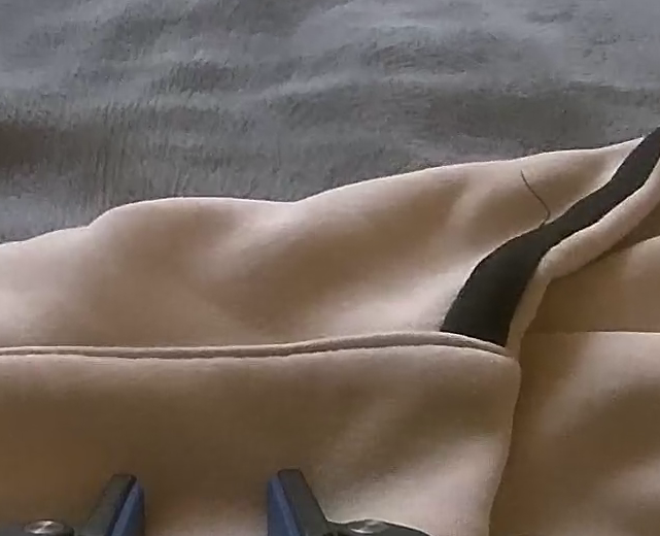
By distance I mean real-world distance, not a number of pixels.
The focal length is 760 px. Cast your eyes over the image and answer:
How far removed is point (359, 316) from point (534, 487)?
5.8cm

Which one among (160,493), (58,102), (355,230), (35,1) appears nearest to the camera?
(160,493)

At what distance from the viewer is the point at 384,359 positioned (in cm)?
16.4

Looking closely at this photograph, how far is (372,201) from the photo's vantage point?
0.667ft

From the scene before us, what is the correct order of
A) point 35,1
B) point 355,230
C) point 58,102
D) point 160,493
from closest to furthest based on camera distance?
point 160,493, point 355,230, point 58,102, point 35,1

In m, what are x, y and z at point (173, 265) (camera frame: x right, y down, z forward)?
(-0.038, -0.001, 0.185)

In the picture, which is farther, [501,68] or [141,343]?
[501,68]

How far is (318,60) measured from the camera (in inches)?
10.94

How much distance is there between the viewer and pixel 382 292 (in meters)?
0.189

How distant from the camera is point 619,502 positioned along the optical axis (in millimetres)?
155

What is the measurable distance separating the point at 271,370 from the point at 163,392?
23mm

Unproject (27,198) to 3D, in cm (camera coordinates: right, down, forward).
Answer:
(-9.6, -2.3, 23.1)

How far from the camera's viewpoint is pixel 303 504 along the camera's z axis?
11.6 cm

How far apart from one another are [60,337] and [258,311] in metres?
0.048

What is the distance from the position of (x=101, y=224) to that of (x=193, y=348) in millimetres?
45

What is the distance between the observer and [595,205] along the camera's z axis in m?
0.204

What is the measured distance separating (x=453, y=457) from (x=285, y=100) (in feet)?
0.486

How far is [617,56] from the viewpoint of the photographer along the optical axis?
28.6 cm

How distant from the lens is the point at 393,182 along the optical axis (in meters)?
0.210

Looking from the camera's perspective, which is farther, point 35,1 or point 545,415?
point 35,1

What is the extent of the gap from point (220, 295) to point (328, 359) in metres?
0.036

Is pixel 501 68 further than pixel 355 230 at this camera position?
Yes

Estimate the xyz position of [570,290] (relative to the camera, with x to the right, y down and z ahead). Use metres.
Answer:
(0.061, 0.005, 0.186)
